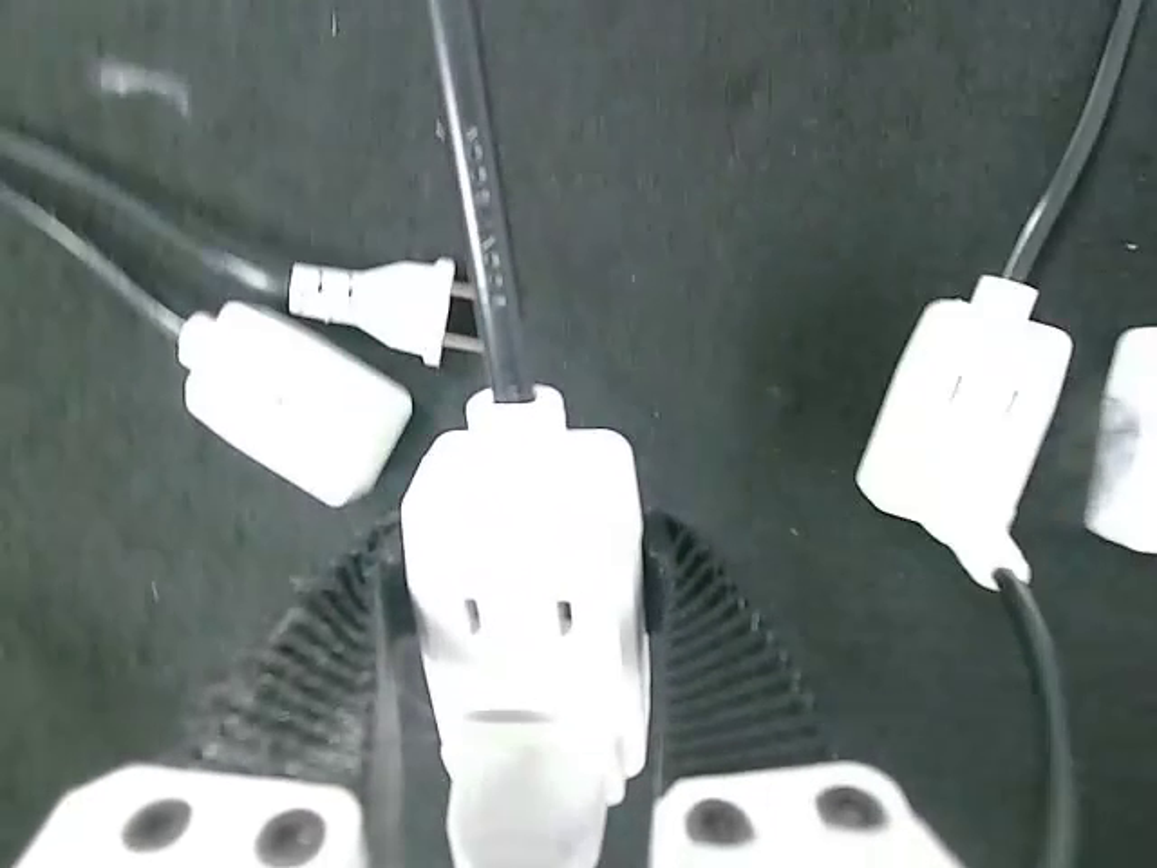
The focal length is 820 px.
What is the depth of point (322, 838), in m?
0.073
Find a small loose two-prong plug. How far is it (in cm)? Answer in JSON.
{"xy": [384, 304], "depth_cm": 18.7}
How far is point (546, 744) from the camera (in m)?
0.115
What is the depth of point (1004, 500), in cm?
17.2
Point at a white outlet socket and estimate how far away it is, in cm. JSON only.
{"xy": [521, 615], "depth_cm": 11.2}
